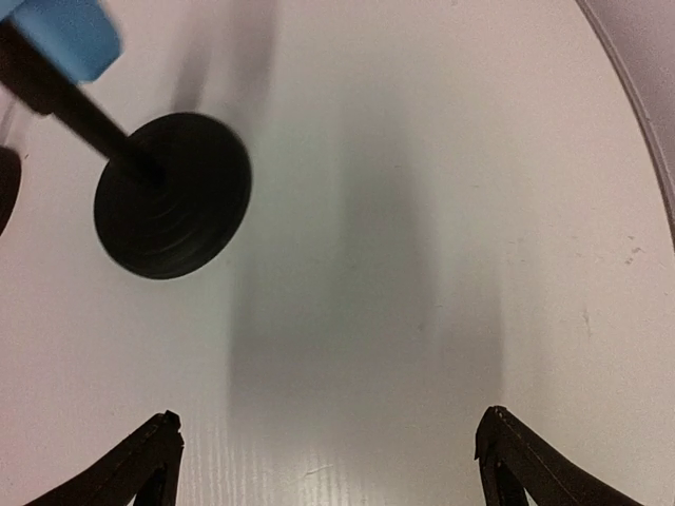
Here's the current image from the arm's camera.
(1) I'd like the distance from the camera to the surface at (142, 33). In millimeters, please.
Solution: 263 mm or so.
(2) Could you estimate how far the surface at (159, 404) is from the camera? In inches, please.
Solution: It's roughly 7.1 in from the lens.
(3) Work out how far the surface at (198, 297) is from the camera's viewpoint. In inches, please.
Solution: 7.7 in or so.
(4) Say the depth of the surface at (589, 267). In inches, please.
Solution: Estimated at 7.0 in.
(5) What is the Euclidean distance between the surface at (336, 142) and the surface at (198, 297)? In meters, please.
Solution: Looks like 0.122 m.
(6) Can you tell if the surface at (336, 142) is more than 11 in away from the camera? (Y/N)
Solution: N.
